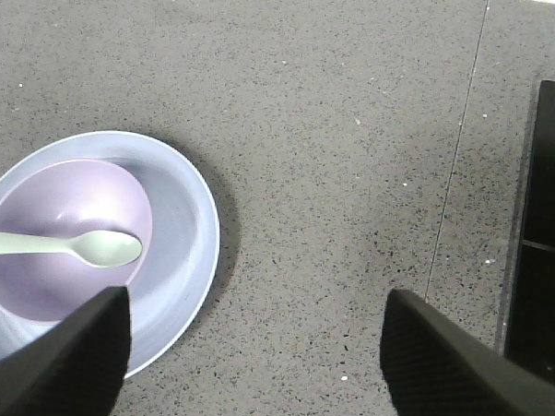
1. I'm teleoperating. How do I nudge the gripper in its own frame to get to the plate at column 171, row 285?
left 71mm, down 123mm and forward 226mm
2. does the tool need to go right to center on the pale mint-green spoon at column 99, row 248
no
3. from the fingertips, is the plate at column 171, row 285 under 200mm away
no
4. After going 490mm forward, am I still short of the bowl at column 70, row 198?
no
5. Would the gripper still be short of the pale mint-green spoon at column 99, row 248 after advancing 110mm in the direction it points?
yes
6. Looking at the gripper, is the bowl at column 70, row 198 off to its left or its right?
left
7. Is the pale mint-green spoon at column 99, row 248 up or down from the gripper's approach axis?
down
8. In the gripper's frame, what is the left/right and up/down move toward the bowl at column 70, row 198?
left 160mm and down 63mm
